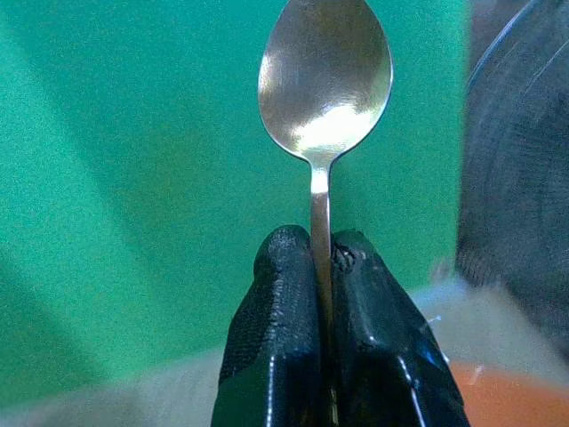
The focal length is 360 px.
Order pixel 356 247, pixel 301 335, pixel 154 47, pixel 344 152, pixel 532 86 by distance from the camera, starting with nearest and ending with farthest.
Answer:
pixel 301 335, pixel 356 247, pixel 344 152, pixel 154 47, pixel 532 86

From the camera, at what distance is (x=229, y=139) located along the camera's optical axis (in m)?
0.22

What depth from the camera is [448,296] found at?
1.041ft

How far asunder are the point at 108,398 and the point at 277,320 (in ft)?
1.02

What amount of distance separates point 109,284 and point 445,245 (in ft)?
0.84

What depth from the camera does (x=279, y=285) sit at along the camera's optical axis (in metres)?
0.07

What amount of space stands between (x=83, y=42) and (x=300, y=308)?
18.9 centimetres

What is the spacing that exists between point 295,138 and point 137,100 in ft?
0.41

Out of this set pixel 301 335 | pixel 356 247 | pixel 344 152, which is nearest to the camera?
pixel 301 335

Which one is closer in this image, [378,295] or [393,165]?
[378,295]

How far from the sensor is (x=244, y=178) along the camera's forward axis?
0.755 feet

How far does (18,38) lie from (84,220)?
103 mm

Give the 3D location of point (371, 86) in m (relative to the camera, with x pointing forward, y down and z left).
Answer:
(0.109, -0.038, -0.025)

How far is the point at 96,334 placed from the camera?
268 mm

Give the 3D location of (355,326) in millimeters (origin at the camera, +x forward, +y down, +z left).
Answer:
(61, 19, -12)

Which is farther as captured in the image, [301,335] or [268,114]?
[268,114]

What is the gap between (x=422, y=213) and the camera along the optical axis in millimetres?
271

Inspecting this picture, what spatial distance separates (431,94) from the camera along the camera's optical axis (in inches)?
9.04

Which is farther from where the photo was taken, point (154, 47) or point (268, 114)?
point (154, 47)

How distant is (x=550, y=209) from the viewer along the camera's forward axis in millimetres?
377

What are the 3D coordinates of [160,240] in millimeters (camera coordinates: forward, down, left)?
(241, 18, 85)

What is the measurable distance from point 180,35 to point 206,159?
6.9 centimetres

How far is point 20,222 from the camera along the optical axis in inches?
8.64
